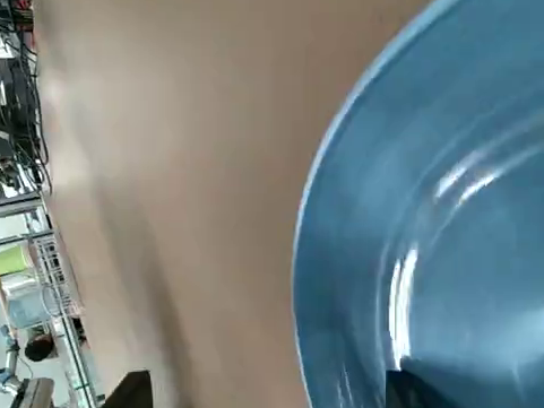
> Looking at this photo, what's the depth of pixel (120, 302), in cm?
Roughly 62.5 cm from the viewpoint.
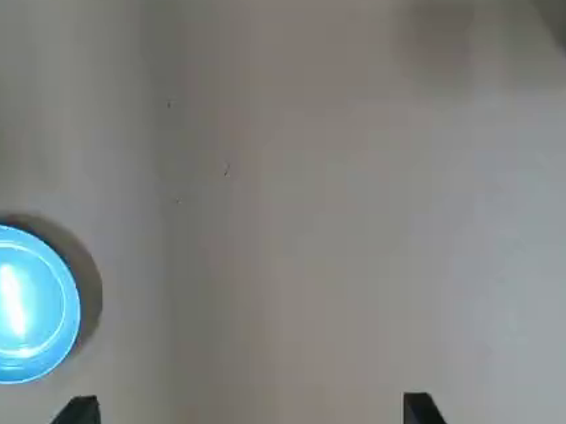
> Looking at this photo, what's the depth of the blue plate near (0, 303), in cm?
Roughly 63.8 cm from the viewpoint.
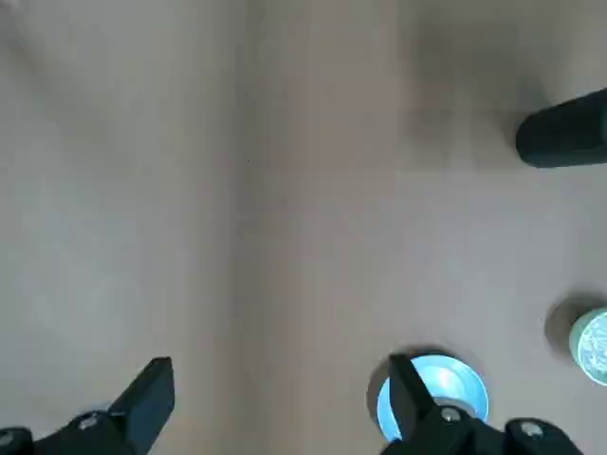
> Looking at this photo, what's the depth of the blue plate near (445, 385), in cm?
Roughly 66.7 cm from the viewpoint.
